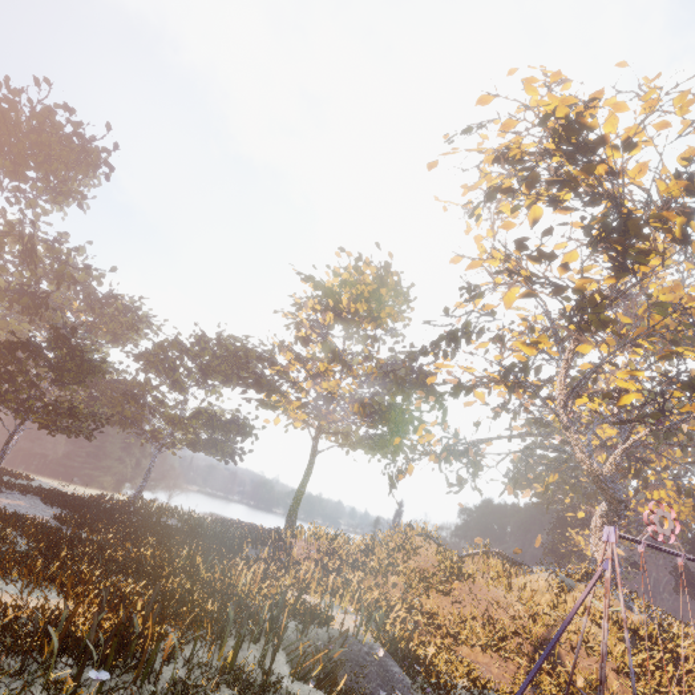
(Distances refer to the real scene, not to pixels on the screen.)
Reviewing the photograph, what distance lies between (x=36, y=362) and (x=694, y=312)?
109ft

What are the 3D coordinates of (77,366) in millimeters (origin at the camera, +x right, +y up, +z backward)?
(-14740, -1096, -22958)

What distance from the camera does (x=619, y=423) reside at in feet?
92.6

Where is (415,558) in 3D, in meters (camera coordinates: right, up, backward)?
(4.09, -12.89, -25.23)

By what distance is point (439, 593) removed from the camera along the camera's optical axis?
2277cm

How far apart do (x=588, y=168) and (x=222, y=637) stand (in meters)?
21.5

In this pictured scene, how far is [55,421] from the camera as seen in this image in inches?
941

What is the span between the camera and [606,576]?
11361mm

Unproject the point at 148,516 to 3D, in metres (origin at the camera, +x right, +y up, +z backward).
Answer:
(-13.26, -11.30, -27.53)

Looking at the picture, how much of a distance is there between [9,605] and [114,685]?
3.32 meters

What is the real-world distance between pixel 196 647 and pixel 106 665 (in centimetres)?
324

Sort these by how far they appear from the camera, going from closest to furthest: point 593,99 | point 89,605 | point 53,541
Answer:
point 89,605 → point 53,541 → point 593,99

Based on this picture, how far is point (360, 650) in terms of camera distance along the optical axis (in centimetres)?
1279

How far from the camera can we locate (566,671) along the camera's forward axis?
17092 millimetres

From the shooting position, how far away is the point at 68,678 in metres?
5.75

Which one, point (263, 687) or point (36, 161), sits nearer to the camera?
point (263, 687)

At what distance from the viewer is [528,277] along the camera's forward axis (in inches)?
883

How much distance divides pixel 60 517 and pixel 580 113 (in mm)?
27427

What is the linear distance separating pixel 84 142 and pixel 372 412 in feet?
116

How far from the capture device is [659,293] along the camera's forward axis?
24.9 m

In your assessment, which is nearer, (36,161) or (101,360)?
(101,360)

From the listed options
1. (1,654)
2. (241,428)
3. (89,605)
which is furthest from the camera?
(241,428)

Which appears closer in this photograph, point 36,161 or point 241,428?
point 36,161
